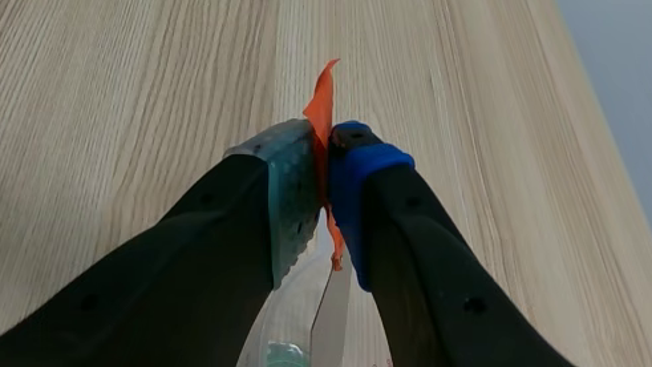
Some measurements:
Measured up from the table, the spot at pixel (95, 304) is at 18cm.
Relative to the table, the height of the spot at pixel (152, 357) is 18cm.
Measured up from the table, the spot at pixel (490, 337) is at 20cm.
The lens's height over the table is 25cm.
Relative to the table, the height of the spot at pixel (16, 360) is 18cm.
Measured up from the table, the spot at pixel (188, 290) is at 17cm.
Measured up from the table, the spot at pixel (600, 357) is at 0cm.
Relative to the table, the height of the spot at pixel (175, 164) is 0cm.
